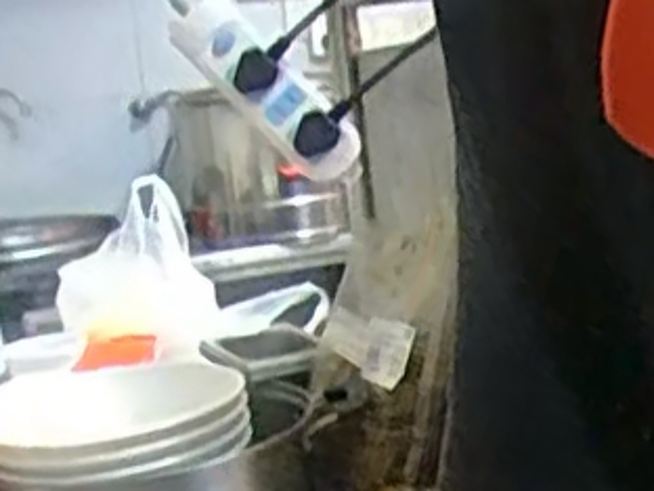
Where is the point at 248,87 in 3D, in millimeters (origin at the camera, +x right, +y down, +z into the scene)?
(-60, -120, 935)

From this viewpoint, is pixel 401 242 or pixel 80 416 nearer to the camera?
pixel 401 242

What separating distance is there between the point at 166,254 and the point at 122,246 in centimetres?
8.3

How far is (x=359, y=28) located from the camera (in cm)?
136.8

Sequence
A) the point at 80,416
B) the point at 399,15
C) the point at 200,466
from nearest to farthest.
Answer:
the point at 200,466
the point at 399,15
the point at 80,416

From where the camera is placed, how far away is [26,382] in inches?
59.58

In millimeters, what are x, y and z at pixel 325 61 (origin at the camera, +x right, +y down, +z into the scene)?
(-1, -202, 1350)

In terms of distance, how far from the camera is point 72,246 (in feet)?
9.516

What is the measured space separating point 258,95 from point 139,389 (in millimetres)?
828

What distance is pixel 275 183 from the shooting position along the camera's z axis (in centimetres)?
295.1

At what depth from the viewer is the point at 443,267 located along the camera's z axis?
110.2 centimetres

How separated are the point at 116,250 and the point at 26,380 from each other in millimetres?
358

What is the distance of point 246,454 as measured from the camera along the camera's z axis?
3.453 ft

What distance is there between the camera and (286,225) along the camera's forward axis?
2989mm

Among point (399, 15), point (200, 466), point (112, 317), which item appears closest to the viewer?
point (200, 466)

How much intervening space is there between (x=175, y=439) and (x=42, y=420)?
567 millimetres

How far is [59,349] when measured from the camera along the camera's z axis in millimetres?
1611

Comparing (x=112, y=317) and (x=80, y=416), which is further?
(x=112, y=317)

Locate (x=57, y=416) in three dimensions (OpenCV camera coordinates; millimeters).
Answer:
(-338, 214, 1550)

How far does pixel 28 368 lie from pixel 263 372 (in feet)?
1.411

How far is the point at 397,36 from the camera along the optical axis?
1.396m

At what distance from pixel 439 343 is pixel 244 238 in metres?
1.910

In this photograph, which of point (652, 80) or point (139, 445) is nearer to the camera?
point (652, 80)
